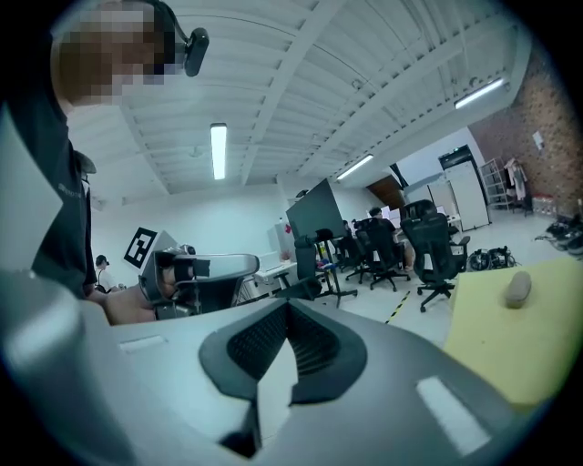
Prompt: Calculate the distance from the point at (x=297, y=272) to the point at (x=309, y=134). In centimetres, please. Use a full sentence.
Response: The distance separating the point at (x=297, y=272) and the point at (x=309, y=134) is roughly 245 cm.

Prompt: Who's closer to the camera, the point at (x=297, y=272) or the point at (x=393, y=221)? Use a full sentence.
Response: When the point at (x=297, y=272) and the point at (x=393, y=221) are compared by distance to the camera, the closer is the point at (x=297, y=272).

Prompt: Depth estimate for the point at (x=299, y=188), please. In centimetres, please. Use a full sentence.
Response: The camera depth at the point at (x=299, y=188) is 360 cm.

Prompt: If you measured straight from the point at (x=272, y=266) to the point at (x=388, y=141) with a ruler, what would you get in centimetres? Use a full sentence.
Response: A straight line from the point at (x=272, y=266) to the point at (x=388, y=141) would be 399 cm long.

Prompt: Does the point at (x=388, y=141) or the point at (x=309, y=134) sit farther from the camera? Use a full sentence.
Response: Between the point at (x=388, y=141) and the point at (x=309, y=134), the more distant from the lens is the point at (x=388, y=141).

